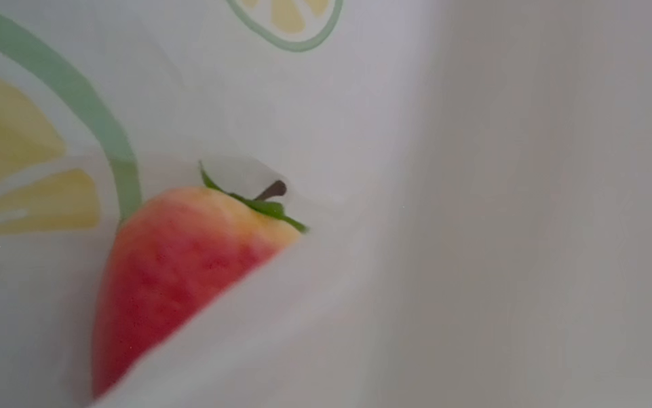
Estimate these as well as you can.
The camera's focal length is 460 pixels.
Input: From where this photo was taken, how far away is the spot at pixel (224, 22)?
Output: 18.4 cm
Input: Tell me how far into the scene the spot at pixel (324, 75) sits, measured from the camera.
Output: 21.1 cm
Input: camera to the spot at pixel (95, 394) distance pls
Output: 12.2 cm
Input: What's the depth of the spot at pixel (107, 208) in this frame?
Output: 14.0 cm
